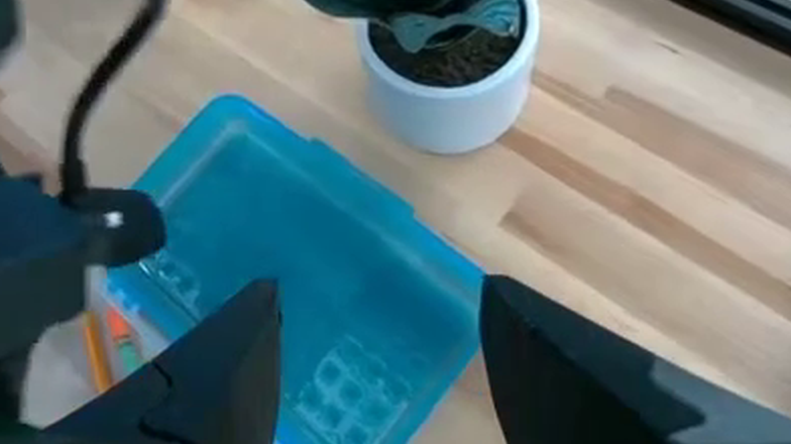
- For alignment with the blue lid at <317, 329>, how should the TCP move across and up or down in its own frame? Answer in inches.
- 0.7 in left / 6.0 in down
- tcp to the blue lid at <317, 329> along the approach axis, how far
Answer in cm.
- 23.1 cm
